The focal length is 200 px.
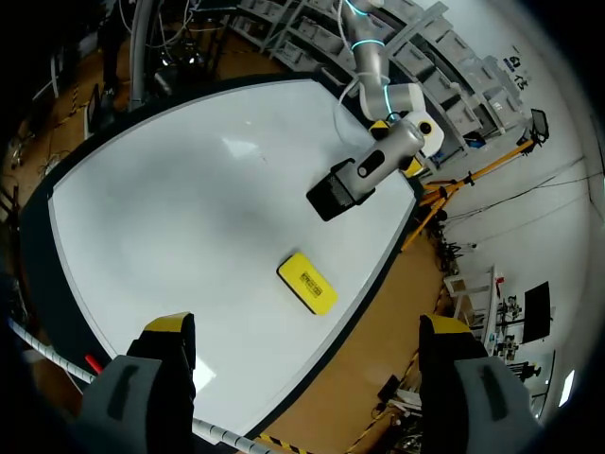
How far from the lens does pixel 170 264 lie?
24.3cm

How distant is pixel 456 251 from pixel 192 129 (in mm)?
3121

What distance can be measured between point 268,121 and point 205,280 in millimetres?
373

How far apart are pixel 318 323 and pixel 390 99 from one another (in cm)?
52.4

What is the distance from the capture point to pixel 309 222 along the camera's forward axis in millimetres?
384

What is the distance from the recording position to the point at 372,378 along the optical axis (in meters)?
1.193

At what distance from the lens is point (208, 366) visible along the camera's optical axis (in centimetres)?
22.0

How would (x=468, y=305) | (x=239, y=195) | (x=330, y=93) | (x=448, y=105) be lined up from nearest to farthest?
(x=239, y=195)
(x=330, y=93)
(x=448, y=105)
(x=468, y=305)

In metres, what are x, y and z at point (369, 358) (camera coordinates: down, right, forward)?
(0.965, 0.468, 1.235)

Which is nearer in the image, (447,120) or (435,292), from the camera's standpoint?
(447,120)

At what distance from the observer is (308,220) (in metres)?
0.384

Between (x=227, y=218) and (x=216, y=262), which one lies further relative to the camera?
(x=227, y=218)

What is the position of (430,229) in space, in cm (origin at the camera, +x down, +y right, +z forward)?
(-2.6, 154.0, 215.5)

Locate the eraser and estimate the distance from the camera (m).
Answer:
(306, 282), 0.313 m

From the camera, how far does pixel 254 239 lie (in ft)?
1.055

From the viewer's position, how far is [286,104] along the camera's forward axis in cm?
46.8

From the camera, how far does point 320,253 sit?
0.374m

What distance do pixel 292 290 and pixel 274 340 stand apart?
91 millimetres
